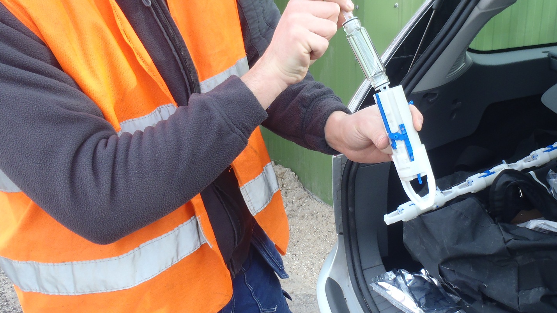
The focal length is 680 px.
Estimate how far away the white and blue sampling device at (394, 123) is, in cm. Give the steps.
Edge pixels: (356, 17), (429, 208)
True span across the line of sight ≈ 28.7 cm
Span in pixels = √((429 - 356)² + (208 - 17)²) = 204 px
Depth = focal length · true span / span in pixels = 680 · 28.7 / 204 = 95.7 cm
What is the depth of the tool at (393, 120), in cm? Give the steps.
Edge pixels: (357, 17), (429, 209)
True span across the line of sight ≈ 28.7 cm
Span in pixels = √((429 - 357)² + (209 - 17)²) = 205 px
Depth = focal length · true span / span in pixels = 680 · 28.7 / 205 = 95.2 cm
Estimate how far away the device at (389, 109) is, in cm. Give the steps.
Edge pixels: (356, 16), (430, 208)
True span across the line of sight ≈ 28.7 cm
Span in pixels = √((430 - 356)² + (208 - 16)²) = 206 px
Depth = focal length · true span / span in pixels = 680 · 28.7 / 206 = 94.7 cm
